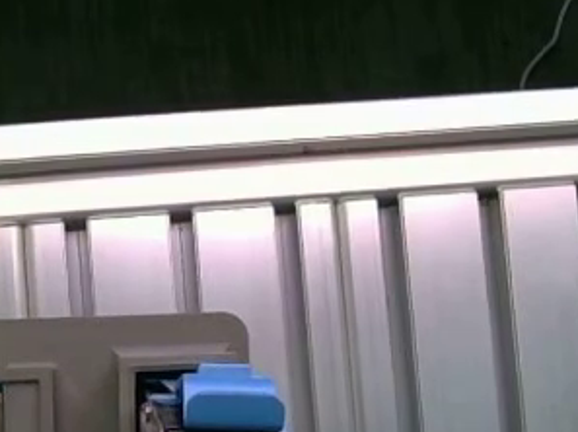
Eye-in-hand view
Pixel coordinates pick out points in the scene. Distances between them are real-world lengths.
range the spot at (421, 368) to the spot at (343, 55):
0.961 m.
range the spot at (279, 187) to the spot at (63, 109):
0.881 m.
range the spot at (257, 329) to the spot at (14, 164):
0.110 m.
camera range gap the spot at (526, 18) over the spot at (279, 187):
0.992 m.
